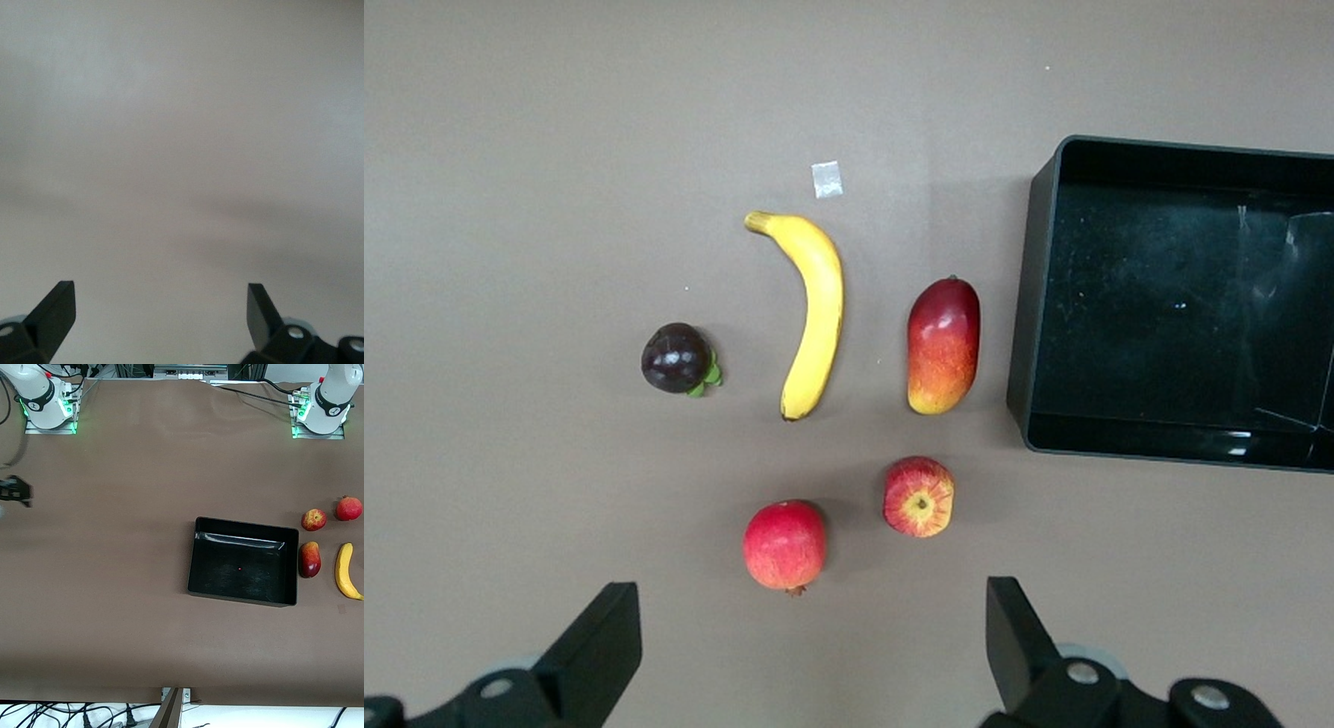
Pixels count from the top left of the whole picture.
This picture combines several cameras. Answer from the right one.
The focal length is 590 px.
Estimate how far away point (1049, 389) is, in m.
0.554
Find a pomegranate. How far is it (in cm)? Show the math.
Position in the image: (784, 544)
Opposite edges: (784, 501), (784, 590)
Span in the image = 590 - 501 = 89 px
True span ≈ 7.9 cm
Depth = focal length · true span / span in the image = 590 · 7.9 / 89 = 52.4 cm
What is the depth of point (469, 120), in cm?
52.3
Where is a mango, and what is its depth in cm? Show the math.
Position in the image: (943, 343)
Opposite edges: (943, 279), (943, 411)
Span in the image = 411 - 279 = 132 px
True span ≈ 11.4 cm
Depth = focal length · true span / span in the image = 590 · 11.4 / 132 = 51.0 cm
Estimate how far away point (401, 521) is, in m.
0.588
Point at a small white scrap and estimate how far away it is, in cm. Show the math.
Position in the image: (830, 181)
Opposite edges: (824, 163), (830, 198)
Span in the image = √((830 - 824)² + (198 - 163)²) = 36 px
True span ≈ 3.2 cm
Depth = focal length · true span / span in the image = 590 · 3.2 / 36 = 52.4 cm
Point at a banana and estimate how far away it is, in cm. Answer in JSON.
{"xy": [815, 311], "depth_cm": 51.2}
